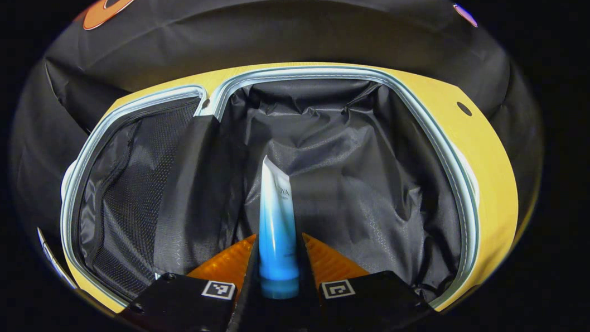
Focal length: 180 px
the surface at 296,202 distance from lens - 0.177 m
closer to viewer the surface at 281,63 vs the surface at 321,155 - the surface at 321,155
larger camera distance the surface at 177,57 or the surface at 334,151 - the surface at 177,57
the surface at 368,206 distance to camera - 0.182 m
